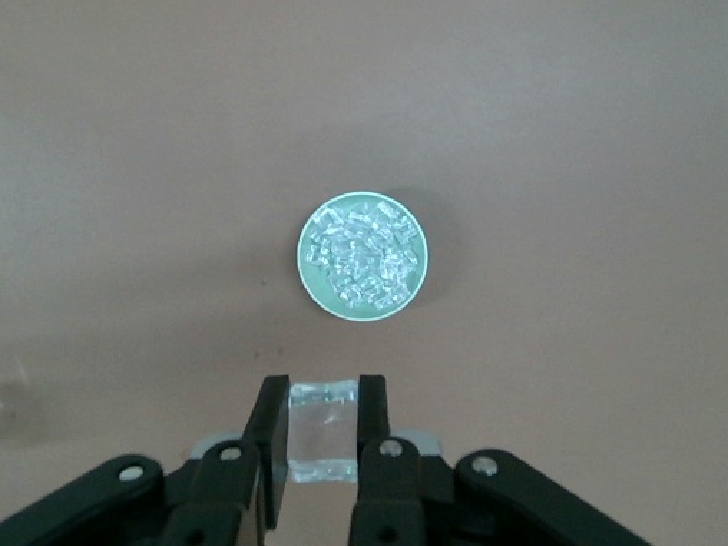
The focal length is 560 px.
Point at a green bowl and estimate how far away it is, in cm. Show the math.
Location: (317, 284)
Edges: (297, 256), (427, 256)
Size in the image = 427 - 297 = 130 px
True size: about 13.5 cm
Distance = focal length * true size / size in the image = 560 * 13.5 / 130 = 58.2 cm
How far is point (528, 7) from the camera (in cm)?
59.5
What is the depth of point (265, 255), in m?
0.627
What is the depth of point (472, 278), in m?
0.618
